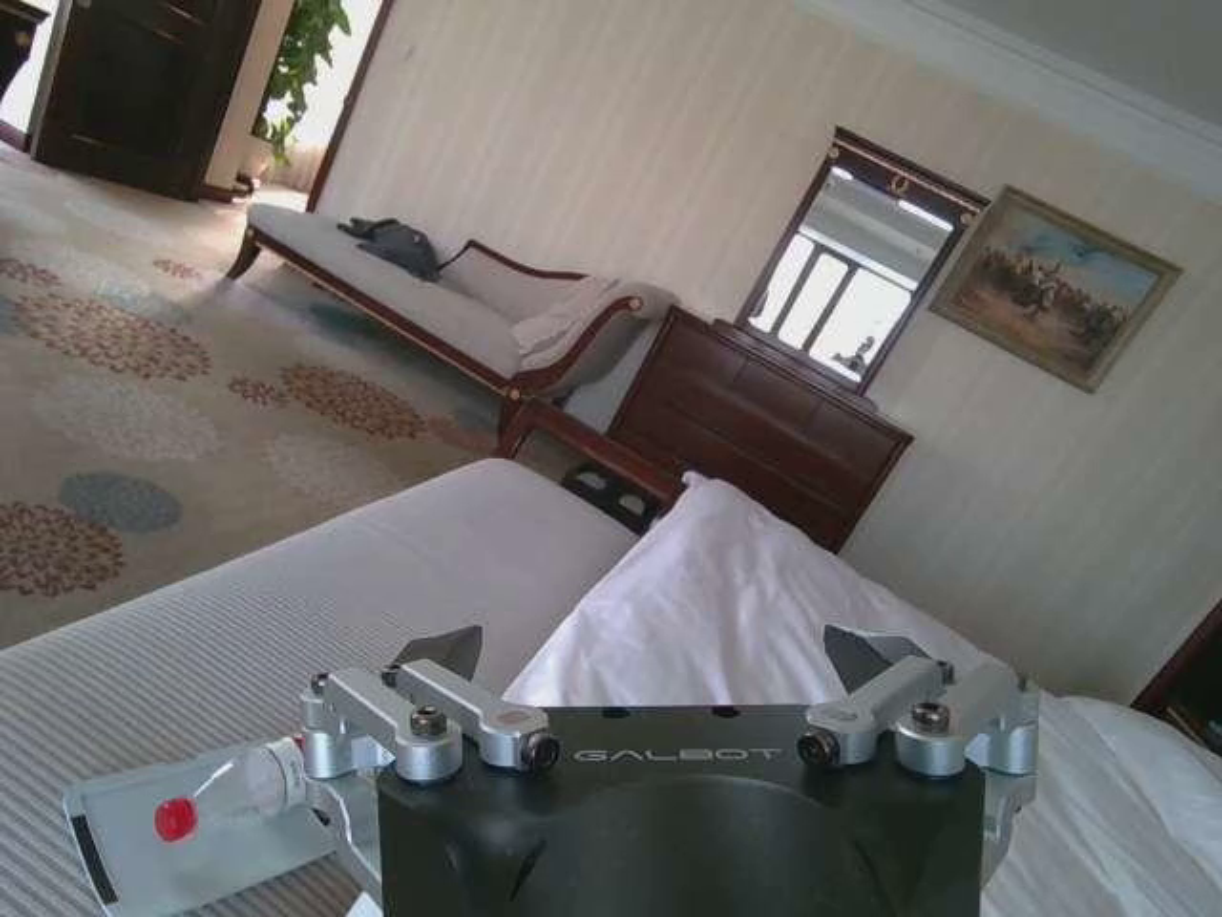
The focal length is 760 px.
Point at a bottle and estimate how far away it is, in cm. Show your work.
Location: (256, 784)
Opposite edges: (218, 770), (244, 823)
Apparent size = sqrt((244 - 218)^2 + (823 - 770)^2) = 59 px
Actual size: about 5.3 cm
Depth = focal length * actual size / apparent size = 760 * 5.3 / 59 = 68.3 cm
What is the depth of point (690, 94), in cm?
354.0
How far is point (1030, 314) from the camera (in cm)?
333.5
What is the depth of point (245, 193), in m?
4.933
